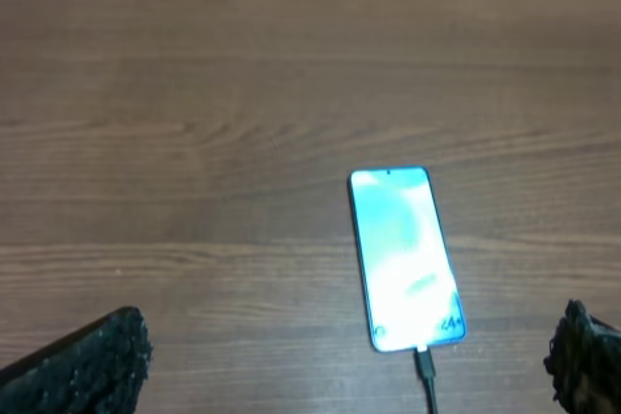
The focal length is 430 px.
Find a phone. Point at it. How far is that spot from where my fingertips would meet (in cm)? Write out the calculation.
Where the fingertips would meet: pixel (353, 332), depth ≈ 9.5 cm
Phone: pixel (414, 304), depth ≈ 34.0 cm
Ahead = object depth − fingertip depth = 34.0 − 9.5 = 24.5 cm
Right of the fingertips ≈ 4.5 cm
Down from the fingertips ≈ 6.5 cm
Distance = √(ahead² + right² + down²) = √(24.5² + 4.5² + 6.5²) = 25.7 cm
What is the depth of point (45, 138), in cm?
38.4
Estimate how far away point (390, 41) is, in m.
0.50
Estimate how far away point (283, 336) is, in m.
0.33
